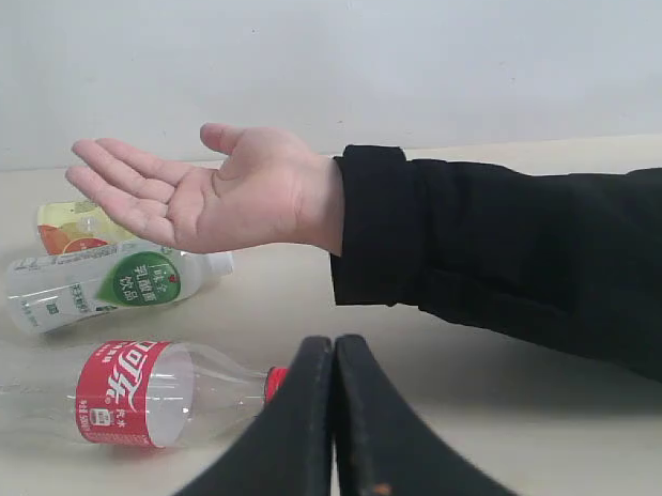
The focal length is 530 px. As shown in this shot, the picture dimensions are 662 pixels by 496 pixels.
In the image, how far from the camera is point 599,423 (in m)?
0.313

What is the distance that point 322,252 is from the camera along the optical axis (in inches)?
19.53

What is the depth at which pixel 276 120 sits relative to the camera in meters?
0.652

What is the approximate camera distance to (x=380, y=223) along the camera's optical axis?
0.269 metres

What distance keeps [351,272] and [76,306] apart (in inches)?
10.02

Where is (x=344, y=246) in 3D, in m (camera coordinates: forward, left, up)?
(0.271, -0.007, 0.001)

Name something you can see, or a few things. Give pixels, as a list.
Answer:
- red cap (276, 381)

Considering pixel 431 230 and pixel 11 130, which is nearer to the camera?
pixel 431 230

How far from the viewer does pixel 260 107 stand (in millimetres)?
644

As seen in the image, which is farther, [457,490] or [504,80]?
[504,80]

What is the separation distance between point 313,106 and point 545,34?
275 millimetres

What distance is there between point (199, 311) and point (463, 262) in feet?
0.830

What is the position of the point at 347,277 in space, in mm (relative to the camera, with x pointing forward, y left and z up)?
(277, -8, -15)

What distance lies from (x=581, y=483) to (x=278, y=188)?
222 millimetres

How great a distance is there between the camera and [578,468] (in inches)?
11.34

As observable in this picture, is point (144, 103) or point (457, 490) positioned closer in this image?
point (457, 490)

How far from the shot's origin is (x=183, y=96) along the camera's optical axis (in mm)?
645

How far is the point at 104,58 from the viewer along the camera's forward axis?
2.061 ft
